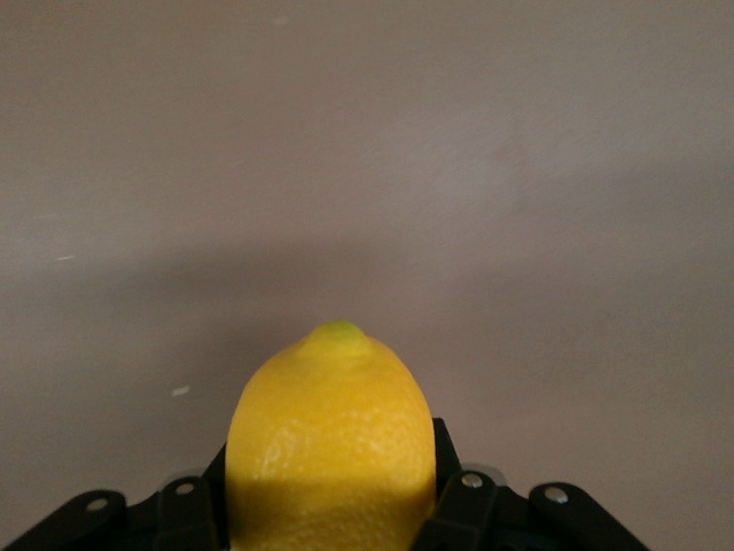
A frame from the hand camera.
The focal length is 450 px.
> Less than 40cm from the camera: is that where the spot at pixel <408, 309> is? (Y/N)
Y
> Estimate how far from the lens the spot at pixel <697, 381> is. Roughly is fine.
About 28cm.
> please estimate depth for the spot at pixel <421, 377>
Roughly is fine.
27cm, roughly.
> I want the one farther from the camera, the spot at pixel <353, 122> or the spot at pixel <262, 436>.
The spot at pixel <353, 122> is more distant.
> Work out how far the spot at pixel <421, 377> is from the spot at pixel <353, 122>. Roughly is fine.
Close to 16cm.
